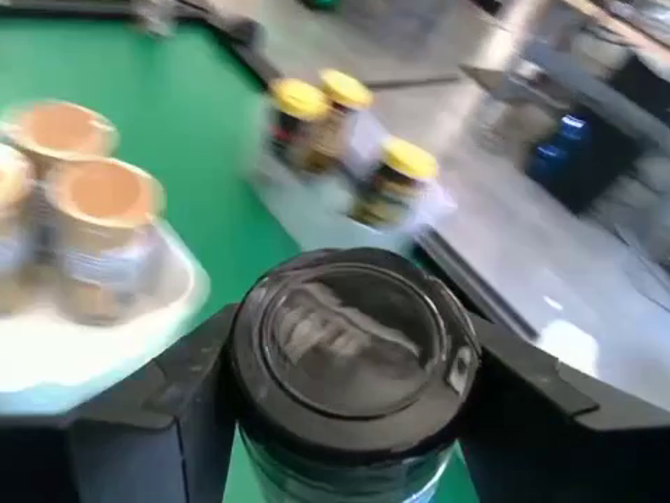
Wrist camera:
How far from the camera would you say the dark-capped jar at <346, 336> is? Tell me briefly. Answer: I'd estimate 8.4 centimeters.
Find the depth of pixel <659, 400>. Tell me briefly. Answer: Approximately 182.3 centimeters.
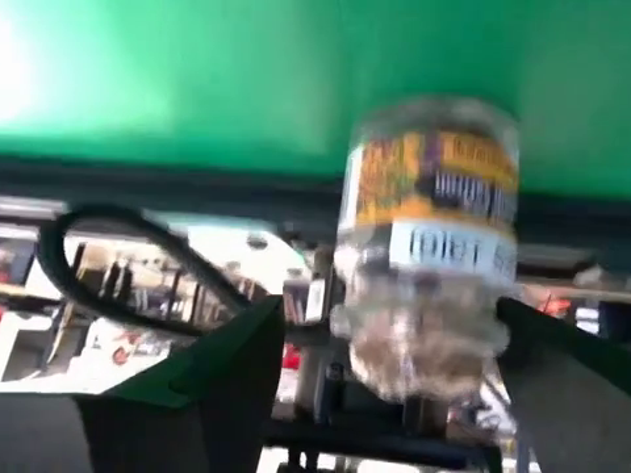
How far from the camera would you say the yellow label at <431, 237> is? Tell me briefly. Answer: I'd estimate 8.2 centimeters.
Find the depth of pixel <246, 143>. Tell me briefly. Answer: Approximately 12.1 centimeters.
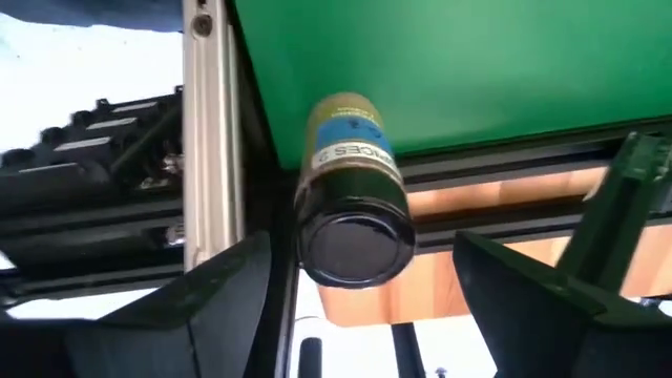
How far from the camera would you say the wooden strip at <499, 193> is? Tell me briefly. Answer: I'd estimate 23.3 centimeters.
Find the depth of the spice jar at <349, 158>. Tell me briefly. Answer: Approximately 13.7 centimeters.
